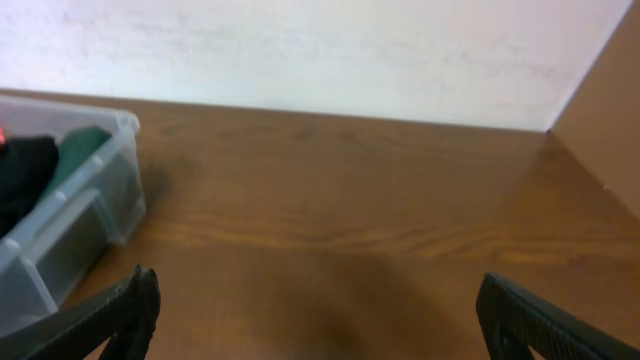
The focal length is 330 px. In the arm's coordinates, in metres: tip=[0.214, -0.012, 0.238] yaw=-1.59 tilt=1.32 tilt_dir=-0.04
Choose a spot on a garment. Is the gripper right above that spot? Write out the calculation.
Garment: pixel (27, 154)
Going straight down, the gripper lands: below the image
Offset right in the image ≈ -0.289 m
Offset up in the image ≈ 0.215 m
Image right, in the arm's axes = (cos(yaw), sin(yaw)) = (cos(-1.59), sin(-1.59)) = (-0.019, -1.000)
Image up, in the arm's axes = (-sin(yaw), cos(yaw)) = (1.000, -0.019)
Move = offset right × image right + offset up × image up = -0.289 × (-0.019, -1.000) + 0.215 × (1.000, -0.019) = (0.220, 0.285) m
Target = tip + move = (0.214, -0.012) + (0.220, 0.285) = (0.434, 0.273) m
Distance to move = √(0.220² + 0.285²) = 0.360 m
Lined up (within 0.02 m)? 0.360 ≥ 0.02, so no
